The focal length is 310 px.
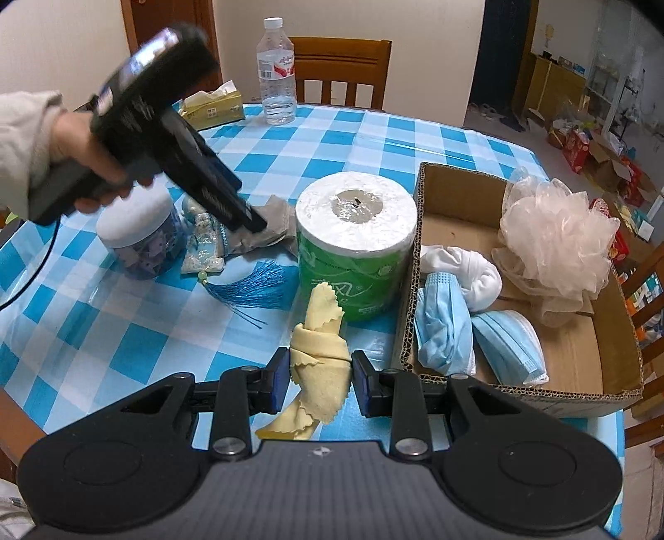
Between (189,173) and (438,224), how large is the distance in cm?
28.0

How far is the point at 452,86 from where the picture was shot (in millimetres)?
1573

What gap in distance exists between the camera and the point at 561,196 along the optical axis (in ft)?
0.75

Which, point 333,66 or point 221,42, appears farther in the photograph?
point 221,42

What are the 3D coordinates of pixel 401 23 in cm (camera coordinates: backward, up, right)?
(-133.3, 158.6, 48.0)

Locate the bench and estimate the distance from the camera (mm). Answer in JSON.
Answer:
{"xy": [125, 345], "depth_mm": 266}

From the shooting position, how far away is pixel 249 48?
163.7 cm

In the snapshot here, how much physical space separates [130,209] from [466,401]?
0.35 m

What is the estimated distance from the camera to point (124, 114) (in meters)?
0.13

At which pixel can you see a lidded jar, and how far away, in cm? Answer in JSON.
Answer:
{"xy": [137, 237], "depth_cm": 27.1}

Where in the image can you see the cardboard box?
(614, 353)

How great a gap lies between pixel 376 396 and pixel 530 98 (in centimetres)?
382.6

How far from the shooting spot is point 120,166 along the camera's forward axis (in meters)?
0.16

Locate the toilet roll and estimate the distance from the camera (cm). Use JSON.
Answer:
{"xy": [357, 241], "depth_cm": 21.3}

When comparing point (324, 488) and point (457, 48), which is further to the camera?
point (457, 48)

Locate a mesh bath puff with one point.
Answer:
[556, 245]

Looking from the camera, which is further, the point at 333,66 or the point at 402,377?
the point at 333,66

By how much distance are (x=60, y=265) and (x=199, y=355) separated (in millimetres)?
297

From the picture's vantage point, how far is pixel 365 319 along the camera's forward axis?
0.28 m

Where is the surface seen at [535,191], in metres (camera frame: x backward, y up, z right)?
(-0.253, 0.097, 0.219)

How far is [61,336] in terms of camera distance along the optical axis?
0.876ft

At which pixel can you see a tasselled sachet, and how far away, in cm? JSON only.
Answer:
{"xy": [203, 254], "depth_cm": 31.3}

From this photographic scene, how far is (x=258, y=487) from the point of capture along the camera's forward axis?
0.160 feet
